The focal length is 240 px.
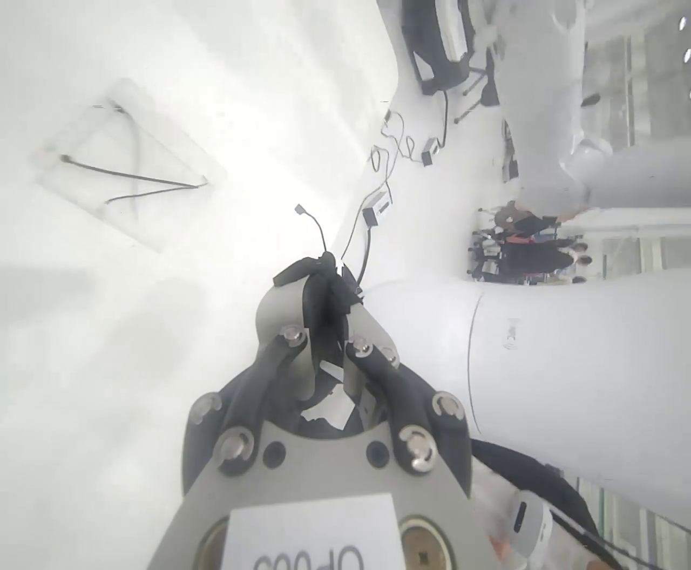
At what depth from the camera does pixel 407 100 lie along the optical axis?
1863mm

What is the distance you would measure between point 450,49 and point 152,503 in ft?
7.936

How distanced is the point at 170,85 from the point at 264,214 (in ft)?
0.480

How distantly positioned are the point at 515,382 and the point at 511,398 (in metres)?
0.018

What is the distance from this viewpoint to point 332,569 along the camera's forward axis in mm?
43

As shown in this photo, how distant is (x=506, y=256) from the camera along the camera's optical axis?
10.640 ft

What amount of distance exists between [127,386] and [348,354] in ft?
0.810

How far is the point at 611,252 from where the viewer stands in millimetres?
3267

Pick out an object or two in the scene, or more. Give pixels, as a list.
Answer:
- zip tie [322, 232]

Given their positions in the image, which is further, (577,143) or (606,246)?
(606,246)

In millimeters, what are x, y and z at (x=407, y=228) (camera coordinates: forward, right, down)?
(2043, 638, -463)

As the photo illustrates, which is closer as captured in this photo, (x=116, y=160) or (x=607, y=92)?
(x=116, y=160)

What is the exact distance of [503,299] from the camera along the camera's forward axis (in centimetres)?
30.7

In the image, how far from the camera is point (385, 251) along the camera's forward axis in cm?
180.3

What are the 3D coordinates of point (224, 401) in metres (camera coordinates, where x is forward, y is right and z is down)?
(0.076, -0.034, 0.037)

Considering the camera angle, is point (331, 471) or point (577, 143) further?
point (577, 143)

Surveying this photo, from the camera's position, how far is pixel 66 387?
0.635ft

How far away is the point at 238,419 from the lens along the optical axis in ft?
0.209
